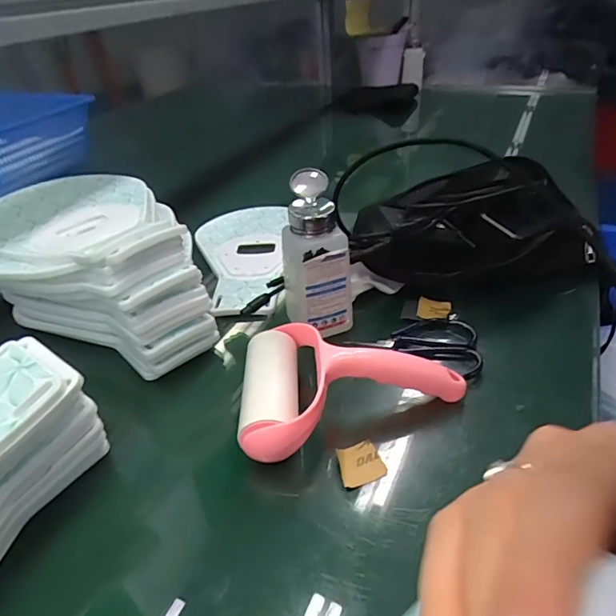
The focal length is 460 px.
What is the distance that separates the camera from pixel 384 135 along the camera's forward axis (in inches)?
47.44

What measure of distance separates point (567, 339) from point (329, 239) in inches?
9.95

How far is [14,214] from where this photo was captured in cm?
47.5

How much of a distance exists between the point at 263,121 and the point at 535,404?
1372 millimetres

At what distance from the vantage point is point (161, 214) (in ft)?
1.77

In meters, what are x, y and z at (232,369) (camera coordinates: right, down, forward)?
(-0.080, 0.065, 0.489)

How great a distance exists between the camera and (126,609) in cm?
101.0

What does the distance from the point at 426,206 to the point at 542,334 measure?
0.567 feet

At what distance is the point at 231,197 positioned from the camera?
215.0 cm

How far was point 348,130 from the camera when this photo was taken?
1.23m

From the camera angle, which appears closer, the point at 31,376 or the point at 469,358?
the point at 31,376

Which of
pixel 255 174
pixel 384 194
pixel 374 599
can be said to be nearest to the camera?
pixel 374 599

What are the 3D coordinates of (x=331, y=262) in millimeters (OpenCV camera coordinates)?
(20, -39, 400)

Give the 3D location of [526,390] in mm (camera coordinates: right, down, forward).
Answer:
(180, 68, 382)

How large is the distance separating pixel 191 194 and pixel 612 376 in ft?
6.44

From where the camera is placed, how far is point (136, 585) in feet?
3.35

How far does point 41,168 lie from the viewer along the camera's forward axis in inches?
32.08

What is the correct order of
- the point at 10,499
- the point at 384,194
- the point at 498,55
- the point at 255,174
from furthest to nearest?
the point at 498,55
the point at 255,174
the point at 384,194
the point at 10,499

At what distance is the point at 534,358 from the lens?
42.0 centimetres

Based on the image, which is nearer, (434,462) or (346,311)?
(434,462)

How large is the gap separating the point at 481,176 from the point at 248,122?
3.938 ft

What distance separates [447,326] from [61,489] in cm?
34.9

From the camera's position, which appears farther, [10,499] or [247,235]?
[247,235]
